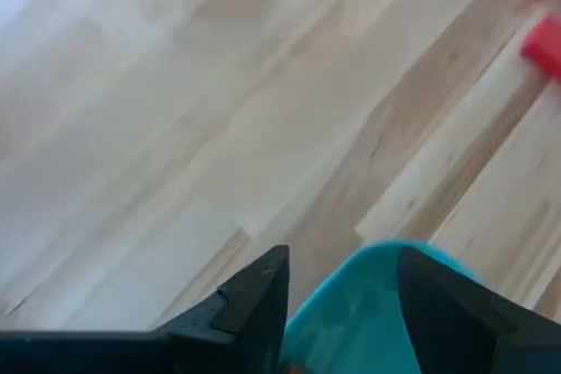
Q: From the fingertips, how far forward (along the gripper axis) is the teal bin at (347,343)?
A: 8.2 cm
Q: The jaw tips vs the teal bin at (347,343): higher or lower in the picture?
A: higher
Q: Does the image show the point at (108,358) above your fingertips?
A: no
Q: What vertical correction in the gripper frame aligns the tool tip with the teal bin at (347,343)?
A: down: 10.4 cm
